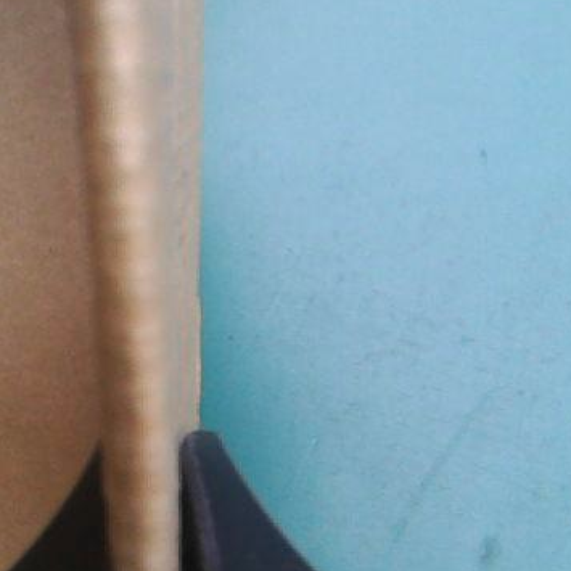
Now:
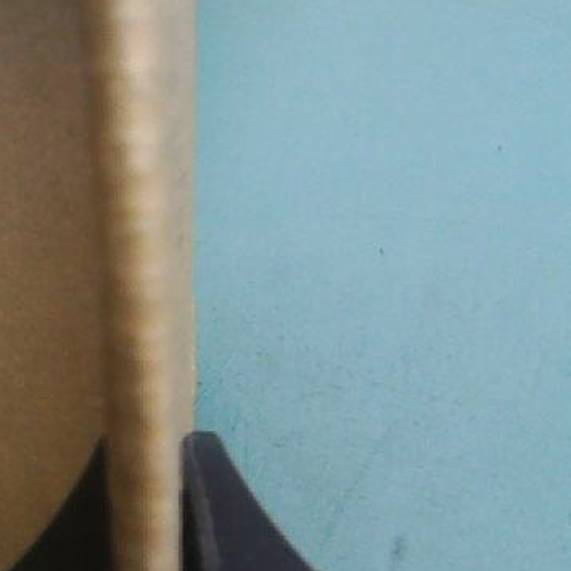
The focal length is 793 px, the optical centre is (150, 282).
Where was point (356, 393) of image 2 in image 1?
[440, 351]
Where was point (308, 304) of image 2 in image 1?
[378, 232]
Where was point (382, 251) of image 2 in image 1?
[483, 157]
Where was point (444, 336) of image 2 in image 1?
[564, 275]
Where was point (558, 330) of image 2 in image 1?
out of view
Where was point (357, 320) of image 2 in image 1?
[445, 253]
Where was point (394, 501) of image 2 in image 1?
[486, 492]
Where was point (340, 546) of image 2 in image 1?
[412, 549]
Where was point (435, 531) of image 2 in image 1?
[537, 531]
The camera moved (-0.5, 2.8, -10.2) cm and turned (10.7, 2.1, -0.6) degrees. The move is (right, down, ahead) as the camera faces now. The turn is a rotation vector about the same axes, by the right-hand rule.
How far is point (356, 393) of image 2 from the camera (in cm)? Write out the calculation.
Match in image 1: (440, 351)
Lens distortion: small
Without the rotation = (440, 351) rotated by (-10.7, -2.1, 0.6) degrees = (415, 506)
Parallax in y = 506 - 393 = 113 px
Pixels from centre = 506 - 282 = 224 px
Depth = (focal length × move down - pixels from centre × move ahead) / parallax = (793 × 2.8 - 224 × (-10.2)) / 113 = (2220.4 - (-2284.8)) / 113 = 4505.2 / 113 = 39.9 cm
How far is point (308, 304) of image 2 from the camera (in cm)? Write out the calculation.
Match in image 1: (378, 232)
Lens distortion: small
Without the rotation = (378, 232) rotated by (-10.7, -2.1, 0.6) degrees = (348, 383)
Parallax in y = 383 - 304 = 79 px
Pixels from centre = 383 - 282 = 101 px
Depth = (focal length × move down - pixels from centre × move ahead) / parallax = (793 × 2.8 - 101 × (-10.2)) / 79 = (2220.4 - (-1030.2)) / 79 = 3250.6 / 79 = 41.1 cm
